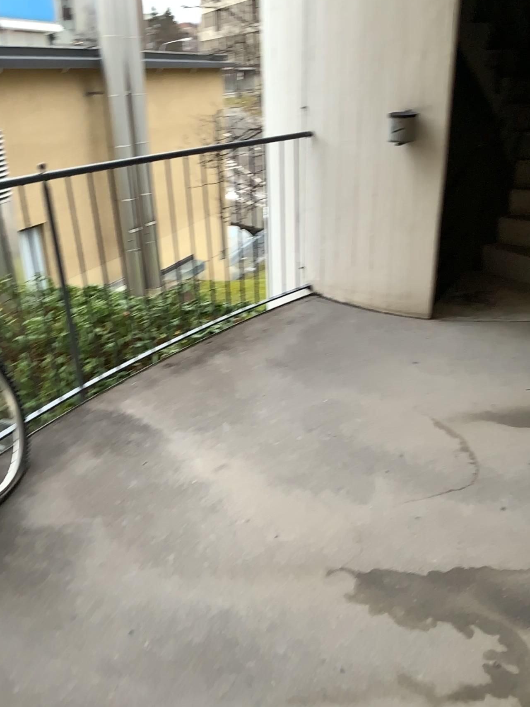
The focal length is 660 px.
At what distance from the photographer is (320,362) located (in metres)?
3.40

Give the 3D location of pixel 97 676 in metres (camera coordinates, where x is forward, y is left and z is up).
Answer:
(1.64, 0.42, -0.80)

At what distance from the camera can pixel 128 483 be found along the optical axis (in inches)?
95.4

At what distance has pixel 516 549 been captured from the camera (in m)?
2.05

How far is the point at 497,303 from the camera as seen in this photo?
425cm

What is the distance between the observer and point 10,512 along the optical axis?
89.7 inches

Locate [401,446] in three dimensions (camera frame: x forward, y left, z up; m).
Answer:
(2.65, -0.55, -0.37)

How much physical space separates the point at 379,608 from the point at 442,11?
2891 millimetres

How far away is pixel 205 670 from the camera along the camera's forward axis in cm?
165

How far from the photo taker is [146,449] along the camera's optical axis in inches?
104

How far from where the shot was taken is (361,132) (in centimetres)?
375

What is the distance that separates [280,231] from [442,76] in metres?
1.41

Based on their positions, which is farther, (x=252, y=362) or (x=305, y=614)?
(x=252, y=362)

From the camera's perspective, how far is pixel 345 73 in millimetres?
3685

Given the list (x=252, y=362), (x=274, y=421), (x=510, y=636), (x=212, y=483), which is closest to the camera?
(x=510, y=636)

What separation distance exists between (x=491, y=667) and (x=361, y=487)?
0.82m

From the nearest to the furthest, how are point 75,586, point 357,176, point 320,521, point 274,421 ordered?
1. point 75,586
2. point 320,521
3. point 274,421
4. point 357,176

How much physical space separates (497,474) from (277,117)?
280cm

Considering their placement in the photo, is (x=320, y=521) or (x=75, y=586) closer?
(x=75, y=586)

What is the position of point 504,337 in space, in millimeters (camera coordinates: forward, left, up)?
(3695, -1337, 88)

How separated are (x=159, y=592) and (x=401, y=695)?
0.72m

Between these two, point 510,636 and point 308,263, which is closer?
point 510,636

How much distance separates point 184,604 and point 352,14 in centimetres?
312
